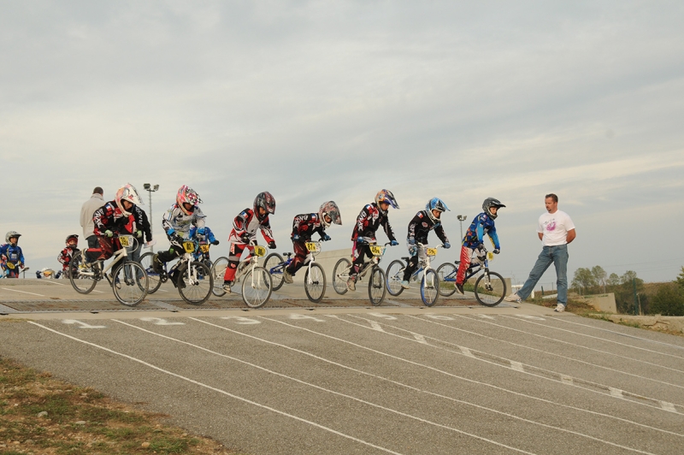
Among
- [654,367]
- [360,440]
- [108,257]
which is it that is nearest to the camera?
[360,440]

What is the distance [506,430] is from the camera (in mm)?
7129

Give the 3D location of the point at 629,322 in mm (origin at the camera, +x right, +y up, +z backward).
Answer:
(6361, -2108, -15672)

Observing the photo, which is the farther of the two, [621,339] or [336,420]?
[621,339]

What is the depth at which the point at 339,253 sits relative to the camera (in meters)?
30.4

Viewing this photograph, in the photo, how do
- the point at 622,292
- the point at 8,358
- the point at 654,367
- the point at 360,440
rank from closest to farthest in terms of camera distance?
the point at 360,440 < the point at 8,358 < the point at 654,367 < the point at 622,292

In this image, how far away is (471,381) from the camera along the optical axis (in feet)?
29.4

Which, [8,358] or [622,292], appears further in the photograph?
[622,292]

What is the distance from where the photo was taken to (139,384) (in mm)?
7590

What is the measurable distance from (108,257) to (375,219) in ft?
18.2

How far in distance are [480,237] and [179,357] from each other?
345 inches

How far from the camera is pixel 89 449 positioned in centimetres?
585

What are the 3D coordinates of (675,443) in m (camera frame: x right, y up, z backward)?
(3.41, -2.21, -7.24)

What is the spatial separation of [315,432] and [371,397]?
1.34 meters

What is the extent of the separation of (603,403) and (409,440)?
3.15 m

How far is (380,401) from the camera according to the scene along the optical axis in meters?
7.75

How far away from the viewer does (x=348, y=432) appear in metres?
6.73

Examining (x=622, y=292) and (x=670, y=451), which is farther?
(x=622, y=292)

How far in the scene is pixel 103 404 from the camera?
6957 mm

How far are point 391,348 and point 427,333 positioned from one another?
1484 mm

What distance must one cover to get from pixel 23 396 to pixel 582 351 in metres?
8.44

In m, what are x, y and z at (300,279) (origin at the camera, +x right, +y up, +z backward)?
(-1.37, -1.71, -23.47)

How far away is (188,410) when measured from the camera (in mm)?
6957
